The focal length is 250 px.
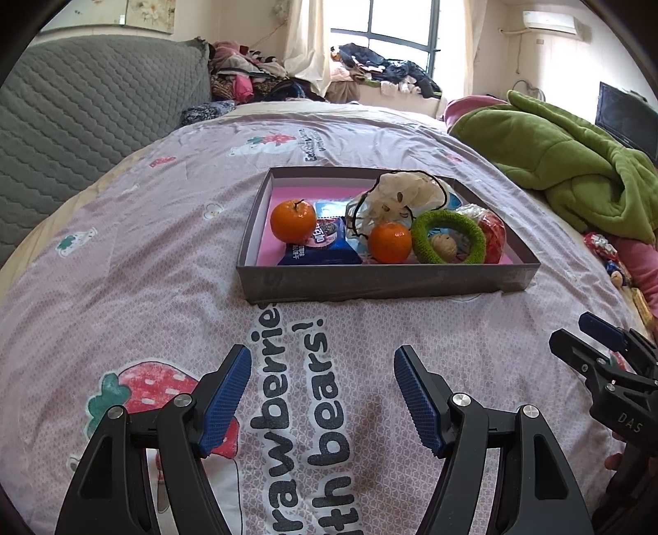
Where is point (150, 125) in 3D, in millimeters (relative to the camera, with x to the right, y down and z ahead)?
(-706, -635, 697)

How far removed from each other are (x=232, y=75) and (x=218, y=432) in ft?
6.632

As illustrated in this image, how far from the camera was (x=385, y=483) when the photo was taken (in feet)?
0.343

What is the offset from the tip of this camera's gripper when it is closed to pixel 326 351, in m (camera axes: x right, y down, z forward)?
(0.001, 0.011, 0.035)

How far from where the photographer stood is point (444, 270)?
0.191 m

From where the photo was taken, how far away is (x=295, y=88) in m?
1.518

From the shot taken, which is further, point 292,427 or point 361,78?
point 361,78

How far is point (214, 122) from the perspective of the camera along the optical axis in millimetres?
751

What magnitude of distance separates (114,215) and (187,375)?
0.322m

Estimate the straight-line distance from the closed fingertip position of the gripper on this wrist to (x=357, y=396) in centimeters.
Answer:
3.9

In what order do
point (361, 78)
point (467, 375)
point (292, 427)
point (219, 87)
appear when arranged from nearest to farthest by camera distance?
point (292, 427)
point (467, 375)
point (219, 87)
point (361, 78)

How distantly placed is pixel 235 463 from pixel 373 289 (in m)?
0.157

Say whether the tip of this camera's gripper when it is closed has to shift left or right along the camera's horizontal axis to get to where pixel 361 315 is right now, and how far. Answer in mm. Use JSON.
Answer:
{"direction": "right", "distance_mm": 27}

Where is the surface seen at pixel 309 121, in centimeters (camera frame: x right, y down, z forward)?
(-5.4, -53.3, 71.8)

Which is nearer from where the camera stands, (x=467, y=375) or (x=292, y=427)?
(x=292, y=427)

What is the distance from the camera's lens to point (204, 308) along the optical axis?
18.5cm

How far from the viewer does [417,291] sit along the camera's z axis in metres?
0.205

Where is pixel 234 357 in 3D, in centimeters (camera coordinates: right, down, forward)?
(-3.9, 3.2, 10.1)

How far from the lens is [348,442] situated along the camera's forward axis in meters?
0.120

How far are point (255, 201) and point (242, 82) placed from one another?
5.652 ft

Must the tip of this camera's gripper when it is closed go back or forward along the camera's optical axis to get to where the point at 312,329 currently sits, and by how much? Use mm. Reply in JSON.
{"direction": "forward", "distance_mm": 49}

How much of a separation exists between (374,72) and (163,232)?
2.986 meters

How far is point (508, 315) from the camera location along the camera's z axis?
18.7 centimetres

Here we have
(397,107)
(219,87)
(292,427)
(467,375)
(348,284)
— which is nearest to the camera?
(292,427)

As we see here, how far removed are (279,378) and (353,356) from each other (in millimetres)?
50

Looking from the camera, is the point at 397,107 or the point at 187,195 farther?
the point at 397,107

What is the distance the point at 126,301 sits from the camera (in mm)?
182
